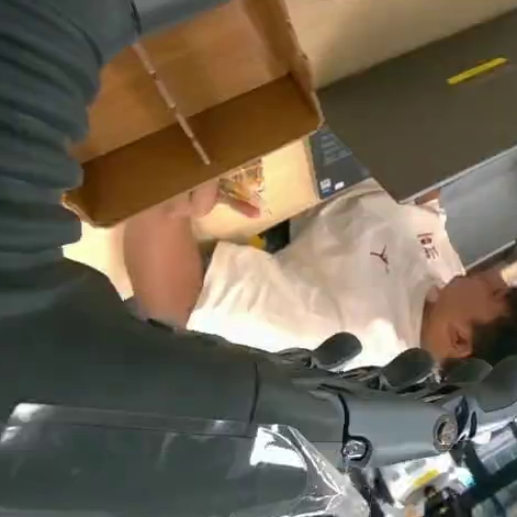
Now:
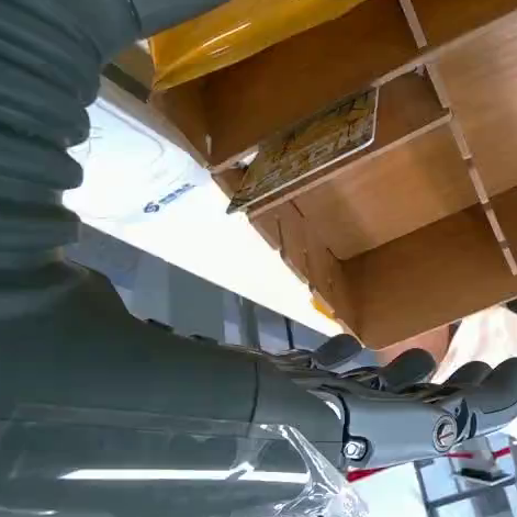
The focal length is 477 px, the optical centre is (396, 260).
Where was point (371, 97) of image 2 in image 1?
hidden
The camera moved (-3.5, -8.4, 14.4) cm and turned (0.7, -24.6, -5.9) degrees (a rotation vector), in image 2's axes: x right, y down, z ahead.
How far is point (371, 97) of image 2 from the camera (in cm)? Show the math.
In image 1: hidden, so can't triangulate
Depth by eye ≈ 17.6 cm
